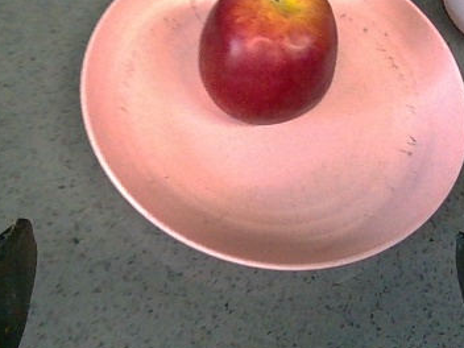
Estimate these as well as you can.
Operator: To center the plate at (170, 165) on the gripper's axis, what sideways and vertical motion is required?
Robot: 22mm to the left; 99mm down
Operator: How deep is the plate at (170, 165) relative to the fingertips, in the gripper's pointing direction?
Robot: about 176mm
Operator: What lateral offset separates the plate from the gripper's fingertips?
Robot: 22mm to the left
